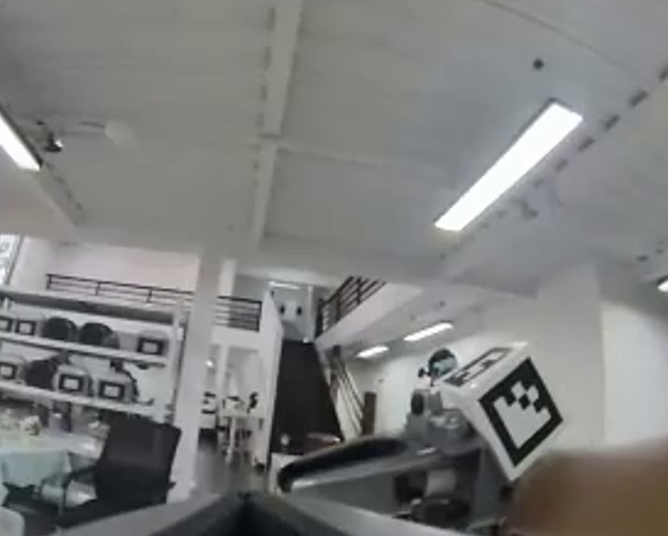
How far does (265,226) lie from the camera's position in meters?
3.62

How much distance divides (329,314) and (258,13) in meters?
4.04

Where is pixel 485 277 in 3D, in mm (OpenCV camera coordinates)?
(1718, 88, 4238)

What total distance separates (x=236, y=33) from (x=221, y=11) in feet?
0.47

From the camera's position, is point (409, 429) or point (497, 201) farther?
point (497, 201)

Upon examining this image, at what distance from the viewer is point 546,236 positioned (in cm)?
349.3

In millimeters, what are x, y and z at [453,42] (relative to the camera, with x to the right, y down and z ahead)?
(639, -1126, 1784)

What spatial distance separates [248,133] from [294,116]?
35.4 cm

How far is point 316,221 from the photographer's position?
3523 mm

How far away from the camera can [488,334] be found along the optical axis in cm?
486.3

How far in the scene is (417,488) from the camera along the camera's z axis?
0.711ft

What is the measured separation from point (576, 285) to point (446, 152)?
2.33 metres

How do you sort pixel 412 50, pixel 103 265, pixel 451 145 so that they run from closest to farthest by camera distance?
pixel 412 50 < pixel 451 145 < pixel 103 265

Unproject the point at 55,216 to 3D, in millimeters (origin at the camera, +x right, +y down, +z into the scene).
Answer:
(-2911, -643, 3209)

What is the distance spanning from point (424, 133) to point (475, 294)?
7.958ft

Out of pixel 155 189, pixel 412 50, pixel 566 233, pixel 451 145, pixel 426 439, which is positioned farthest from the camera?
pixel 566 233

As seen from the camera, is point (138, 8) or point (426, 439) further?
point (138, 8)

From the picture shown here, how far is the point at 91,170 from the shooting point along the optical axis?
8.758 feet

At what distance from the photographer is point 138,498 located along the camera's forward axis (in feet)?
5.49

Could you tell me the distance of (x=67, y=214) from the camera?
300.0 centimetres

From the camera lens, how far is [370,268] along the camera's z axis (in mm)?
3953

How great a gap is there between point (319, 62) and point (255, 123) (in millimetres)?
628

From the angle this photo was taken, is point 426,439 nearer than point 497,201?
Yes
